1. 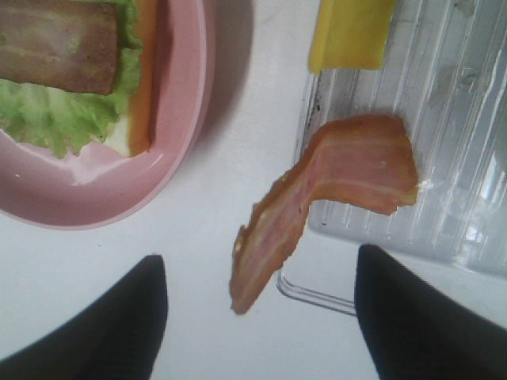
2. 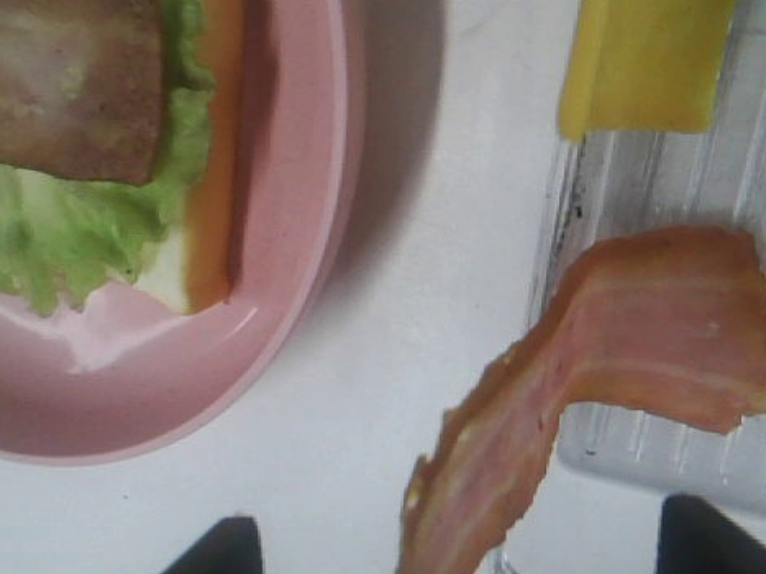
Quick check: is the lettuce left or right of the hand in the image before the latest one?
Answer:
Left.
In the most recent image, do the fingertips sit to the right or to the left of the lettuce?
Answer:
Right.
